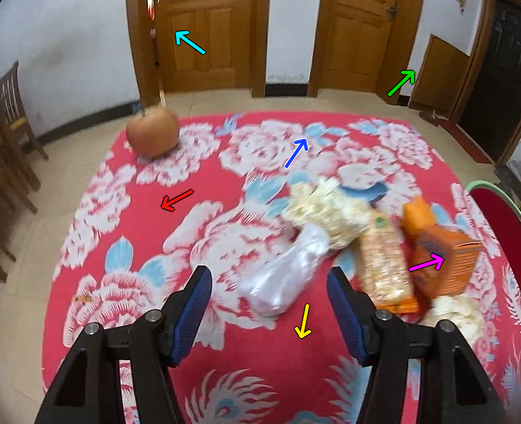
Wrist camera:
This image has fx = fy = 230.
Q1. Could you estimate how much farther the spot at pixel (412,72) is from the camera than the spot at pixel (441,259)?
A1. Looks like 55.4 inches.

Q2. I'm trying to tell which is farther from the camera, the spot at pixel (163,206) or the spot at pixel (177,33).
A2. The spot at pixel (177,33) is farther.

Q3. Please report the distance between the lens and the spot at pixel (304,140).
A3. Roughly 11.8 inches from the viewpoint.

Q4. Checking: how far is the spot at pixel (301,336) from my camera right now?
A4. 5.7 inches.

